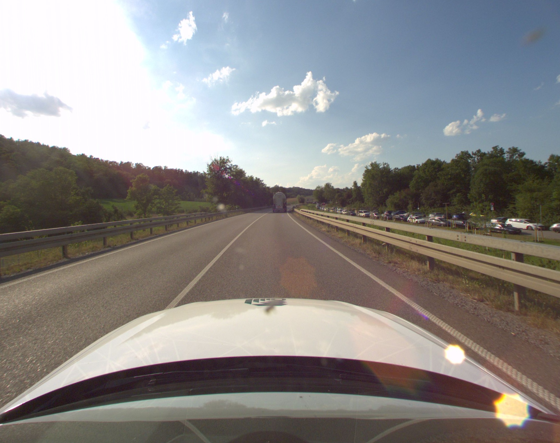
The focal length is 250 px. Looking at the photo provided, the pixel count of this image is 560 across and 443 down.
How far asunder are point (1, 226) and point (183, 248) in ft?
287

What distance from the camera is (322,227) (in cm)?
1595

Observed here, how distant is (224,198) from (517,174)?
74.0 meters

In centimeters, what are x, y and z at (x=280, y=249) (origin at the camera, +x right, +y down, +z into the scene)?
(-4, 90, 838)

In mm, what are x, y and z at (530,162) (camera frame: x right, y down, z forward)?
(62182, -14857, 67093)

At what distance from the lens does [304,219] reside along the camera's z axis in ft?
79.7

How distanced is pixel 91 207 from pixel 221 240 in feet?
280

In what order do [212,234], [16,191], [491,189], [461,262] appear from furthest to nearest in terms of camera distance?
1. [16,191]
2. [491,189]
3. [212,234]
4. [461,262]

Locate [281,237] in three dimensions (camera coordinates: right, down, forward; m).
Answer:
(0.03, 0.68, 11.54)

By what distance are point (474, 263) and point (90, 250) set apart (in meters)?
10.6

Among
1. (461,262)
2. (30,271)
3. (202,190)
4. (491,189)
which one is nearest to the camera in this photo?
(461,262)

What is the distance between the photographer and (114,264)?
6.20 metres

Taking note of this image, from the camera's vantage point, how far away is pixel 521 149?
80.0 meters

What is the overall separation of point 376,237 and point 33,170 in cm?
10236

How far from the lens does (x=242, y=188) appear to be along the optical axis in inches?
2257

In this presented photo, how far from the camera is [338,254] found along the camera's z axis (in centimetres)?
751

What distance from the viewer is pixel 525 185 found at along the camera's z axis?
205 feet

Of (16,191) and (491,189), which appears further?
(16,191)

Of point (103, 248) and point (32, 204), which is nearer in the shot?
point (103, 248)

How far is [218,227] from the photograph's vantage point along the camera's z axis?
16.8m

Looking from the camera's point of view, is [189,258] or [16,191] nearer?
[189,258]

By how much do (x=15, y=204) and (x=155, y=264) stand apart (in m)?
100

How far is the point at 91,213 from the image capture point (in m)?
71.0
